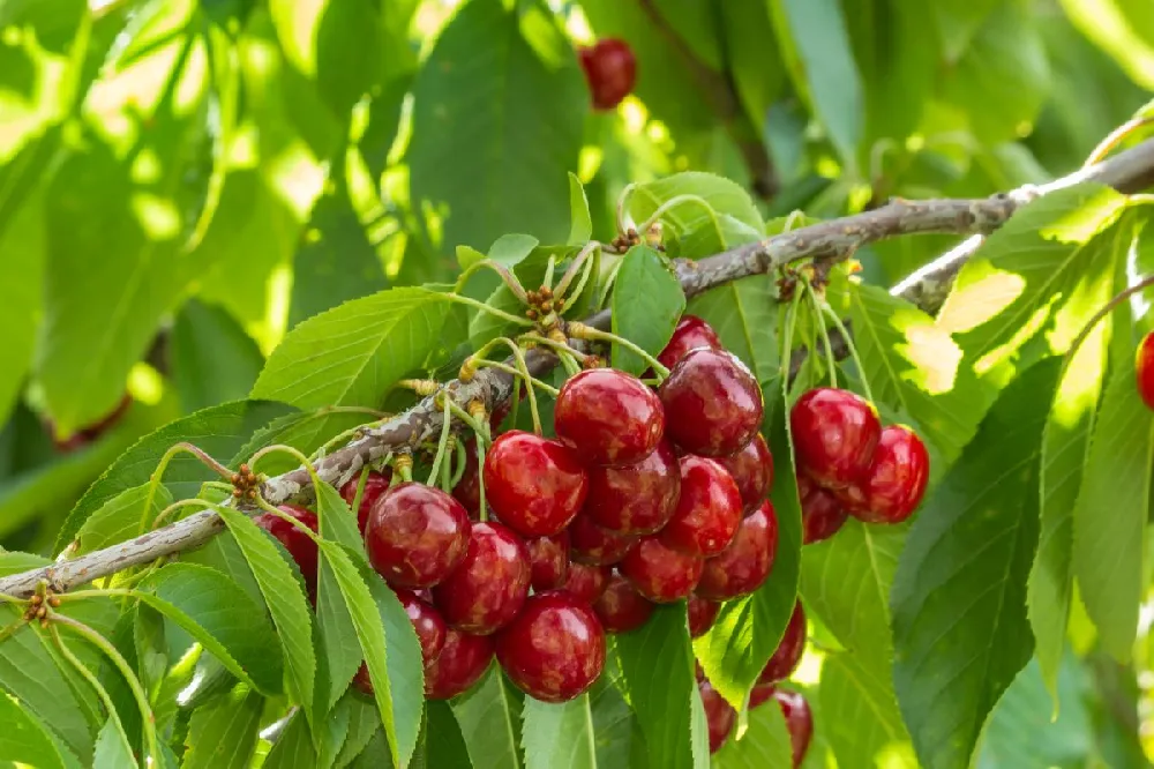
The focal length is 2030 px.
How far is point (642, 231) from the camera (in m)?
0.53
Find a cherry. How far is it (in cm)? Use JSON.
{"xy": [553, 648], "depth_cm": 46.1}
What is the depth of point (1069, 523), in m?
0.53
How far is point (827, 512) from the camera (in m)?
0.53
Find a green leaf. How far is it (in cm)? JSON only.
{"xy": [218, 620], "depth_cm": 44.7}
